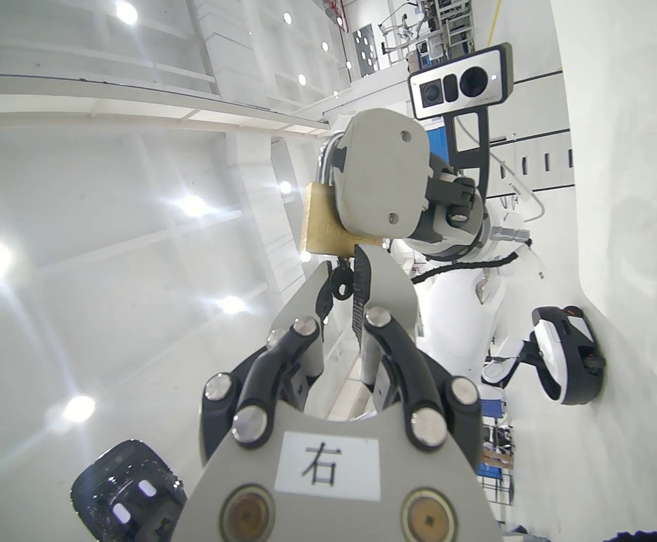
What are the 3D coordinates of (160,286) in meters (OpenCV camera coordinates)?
(-2.014, 0.319, 2.753)

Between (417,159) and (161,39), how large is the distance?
479.3 cm

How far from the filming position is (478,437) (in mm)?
63

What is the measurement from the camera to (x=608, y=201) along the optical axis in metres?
0.283

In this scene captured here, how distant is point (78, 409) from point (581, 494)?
3.799 meters

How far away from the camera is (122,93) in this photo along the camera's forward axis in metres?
2.008

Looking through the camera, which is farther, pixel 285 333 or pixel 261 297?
pixel 261 297

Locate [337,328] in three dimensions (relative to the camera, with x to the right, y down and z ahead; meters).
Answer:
(0.097, 1.607, 5.746)

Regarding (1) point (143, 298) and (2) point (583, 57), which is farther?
(1) point (143, 298)

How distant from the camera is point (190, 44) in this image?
11.027 feet

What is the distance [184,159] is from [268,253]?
169.9 cm

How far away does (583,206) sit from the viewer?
0.346 meters

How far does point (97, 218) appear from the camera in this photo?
90.16 inches

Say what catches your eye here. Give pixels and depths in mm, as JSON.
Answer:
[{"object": "padlock", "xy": [324, 220], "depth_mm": 130}]

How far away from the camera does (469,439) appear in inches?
2.44

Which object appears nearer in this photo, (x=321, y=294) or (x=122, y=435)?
(x=321, y=294)

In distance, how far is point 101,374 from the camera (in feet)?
7.134

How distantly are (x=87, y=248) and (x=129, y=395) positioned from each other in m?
1.531
